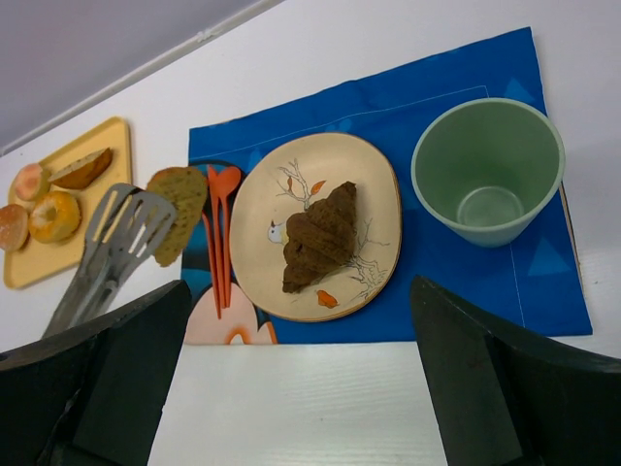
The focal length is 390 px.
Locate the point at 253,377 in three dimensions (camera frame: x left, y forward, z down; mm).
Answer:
(63, 414, 153)

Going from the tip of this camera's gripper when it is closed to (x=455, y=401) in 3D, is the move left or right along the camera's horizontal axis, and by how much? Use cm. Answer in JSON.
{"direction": "right", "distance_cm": 4.3}

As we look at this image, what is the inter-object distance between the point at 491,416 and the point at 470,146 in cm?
25.2

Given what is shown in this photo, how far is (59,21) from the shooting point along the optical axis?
0.55 meters

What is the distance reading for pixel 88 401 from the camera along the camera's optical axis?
0.09 metres

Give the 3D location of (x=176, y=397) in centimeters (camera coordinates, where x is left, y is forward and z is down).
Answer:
(16.2, 45.3, 19.2)

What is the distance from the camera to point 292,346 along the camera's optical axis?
40.1 centimetres

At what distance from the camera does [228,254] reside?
1.499 ft

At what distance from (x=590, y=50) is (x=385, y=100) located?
0.606 feet

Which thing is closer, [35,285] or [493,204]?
[493,204]

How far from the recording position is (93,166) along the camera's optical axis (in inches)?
22.77

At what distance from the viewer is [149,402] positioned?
0.12 meters

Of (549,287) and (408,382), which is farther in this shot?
(408,382)

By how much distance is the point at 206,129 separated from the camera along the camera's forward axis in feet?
1.71

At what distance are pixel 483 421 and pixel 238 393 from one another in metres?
0.38

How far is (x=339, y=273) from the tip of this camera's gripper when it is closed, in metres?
0.24

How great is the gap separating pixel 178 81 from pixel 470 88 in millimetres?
421

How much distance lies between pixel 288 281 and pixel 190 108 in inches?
12.63

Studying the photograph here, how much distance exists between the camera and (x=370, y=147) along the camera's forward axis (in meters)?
0.39

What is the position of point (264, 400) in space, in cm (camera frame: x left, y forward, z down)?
(5.0, 40.2, 17.3)

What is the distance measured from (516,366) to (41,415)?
3.49 inches

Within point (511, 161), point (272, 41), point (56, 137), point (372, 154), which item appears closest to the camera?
point (511, 161)

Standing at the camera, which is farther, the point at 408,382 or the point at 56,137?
the point at 56,137

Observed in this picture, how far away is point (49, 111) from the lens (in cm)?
72.3

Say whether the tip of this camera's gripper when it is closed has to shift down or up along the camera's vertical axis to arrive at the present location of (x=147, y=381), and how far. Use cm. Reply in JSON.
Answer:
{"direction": "down", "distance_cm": 2.4}

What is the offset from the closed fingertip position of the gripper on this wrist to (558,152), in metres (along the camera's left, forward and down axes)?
(-0.148, 0.071, -0.067)

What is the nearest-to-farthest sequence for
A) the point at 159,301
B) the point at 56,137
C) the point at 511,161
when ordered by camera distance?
the point at 159,301, the point at 511,161, the point at 56,137
